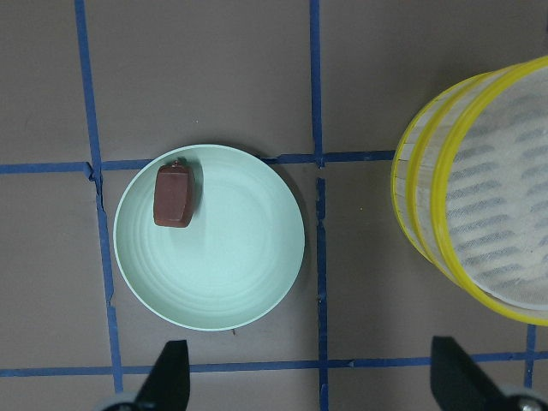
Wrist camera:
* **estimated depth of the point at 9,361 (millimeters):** 473
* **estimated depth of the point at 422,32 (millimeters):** 416
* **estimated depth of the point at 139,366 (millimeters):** 472
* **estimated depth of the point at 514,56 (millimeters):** 419
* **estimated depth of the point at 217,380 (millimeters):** 474
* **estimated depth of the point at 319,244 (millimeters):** 449
